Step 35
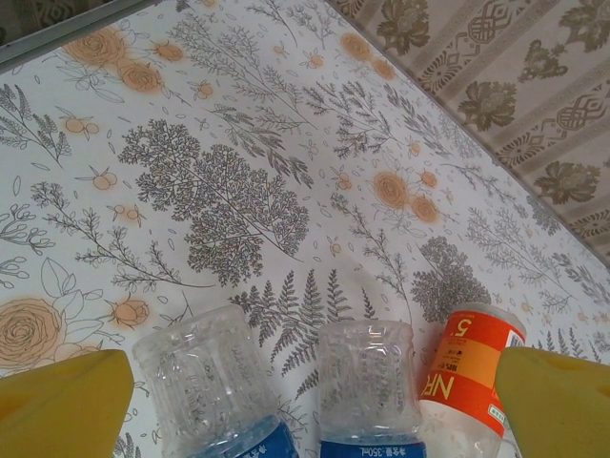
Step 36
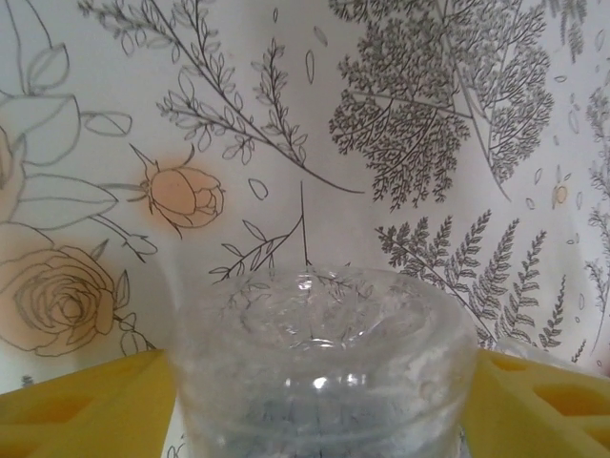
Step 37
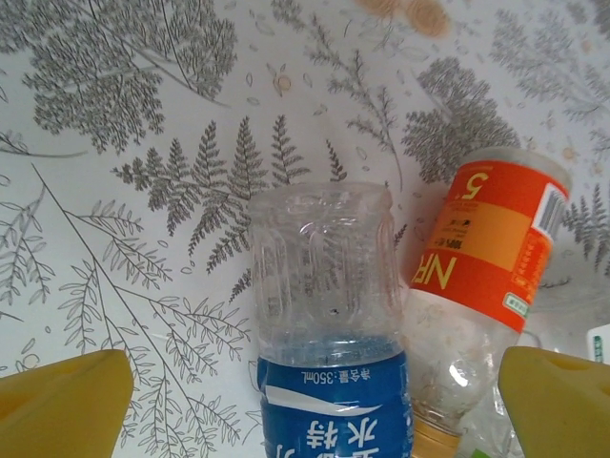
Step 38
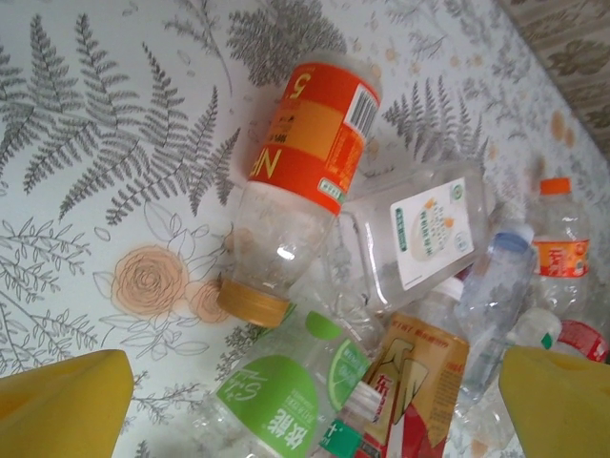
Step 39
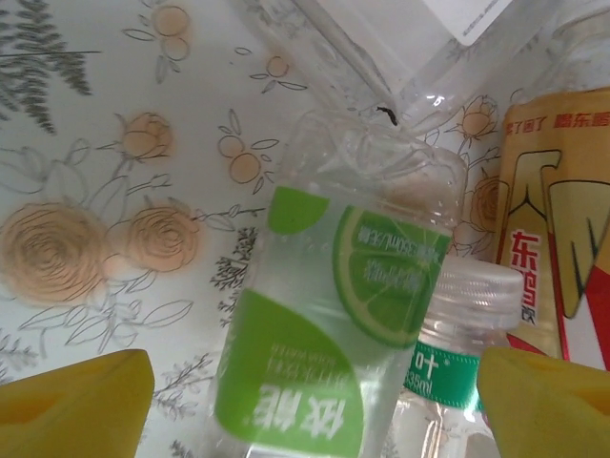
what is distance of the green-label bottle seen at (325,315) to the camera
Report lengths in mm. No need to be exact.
101mm
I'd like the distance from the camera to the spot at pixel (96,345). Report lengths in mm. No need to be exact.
147mm
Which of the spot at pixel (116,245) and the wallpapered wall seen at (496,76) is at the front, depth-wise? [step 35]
The spot at pixel (116,245)
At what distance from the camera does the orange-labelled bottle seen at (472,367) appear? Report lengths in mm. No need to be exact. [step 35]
261mm
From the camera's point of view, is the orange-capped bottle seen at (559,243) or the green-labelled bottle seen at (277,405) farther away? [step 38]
The orange-capped bottle
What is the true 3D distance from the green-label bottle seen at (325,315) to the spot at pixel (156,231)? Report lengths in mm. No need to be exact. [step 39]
82mm
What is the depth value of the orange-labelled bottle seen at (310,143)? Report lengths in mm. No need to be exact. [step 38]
198mm
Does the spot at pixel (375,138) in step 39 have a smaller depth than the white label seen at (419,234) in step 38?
Yes
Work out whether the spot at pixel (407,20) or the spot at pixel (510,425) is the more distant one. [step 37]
The spot at pixel (407,20)
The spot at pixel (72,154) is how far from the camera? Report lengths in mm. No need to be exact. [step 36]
87mm
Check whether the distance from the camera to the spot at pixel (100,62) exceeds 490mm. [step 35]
No
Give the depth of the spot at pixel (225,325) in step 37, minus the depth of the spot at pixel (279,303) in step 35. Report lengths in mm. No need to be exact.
-93mm
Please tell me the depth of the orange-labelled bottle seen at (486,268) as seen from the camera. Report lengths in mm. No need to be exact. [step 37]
172mm
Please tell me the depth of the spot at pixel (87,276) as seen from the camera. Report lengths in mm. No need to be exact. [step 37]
166mm
